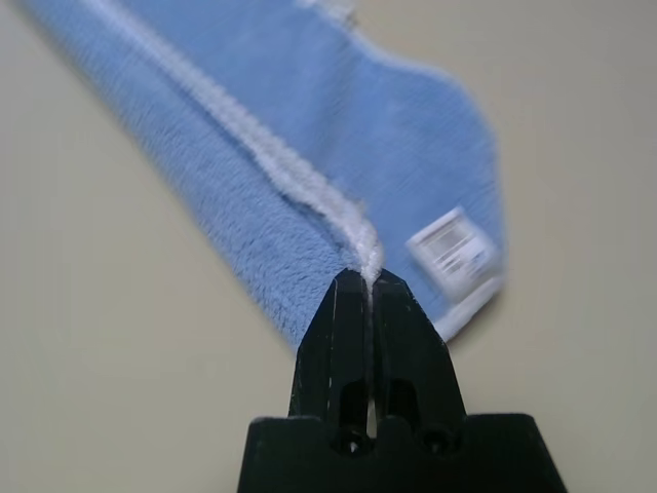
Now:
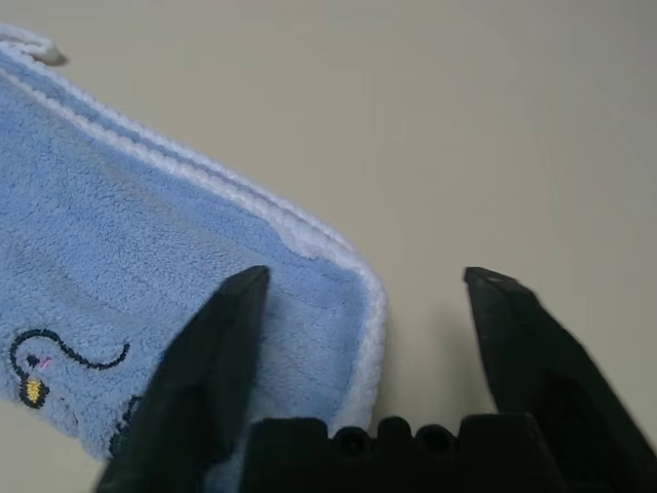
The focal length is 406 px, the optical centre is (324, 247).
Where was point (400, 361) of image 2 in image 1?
[518, 333]
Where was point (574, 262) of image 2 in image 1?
out of view
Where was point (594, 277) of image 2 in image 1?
out of view
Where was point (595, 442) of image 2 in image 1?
on the gripper
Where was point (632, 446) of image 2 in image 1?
on the gripper
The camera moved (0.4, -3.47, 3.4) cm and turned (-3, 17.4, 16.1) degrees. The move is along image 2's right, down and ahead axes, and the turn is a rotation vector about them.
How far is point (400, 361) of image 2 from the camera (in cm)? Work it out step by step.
In image 1: (518, 333)
Lens distortion: small
Corrected for the turn = (518, 333) rotated by (3, -17.4, -16.1) degrees = (394, 269)
Disparity in y = 269 - 361 = -92 px
Pixels from centre = 269 - 247 = 22 px
Depth = (focal length * move down - pixels from centre * move ahead) / disparity = (406 * (-3.47) - 22 * 3.4) / (-92) = (-1408.82 - 74.8) / (-92) = -1483.62 / (-92) = 16.1 cm
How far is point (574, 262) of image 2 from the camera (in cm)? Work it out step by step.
In image 1: out of view, so can't triangulate
Depth by eye ~ 21.7 cm
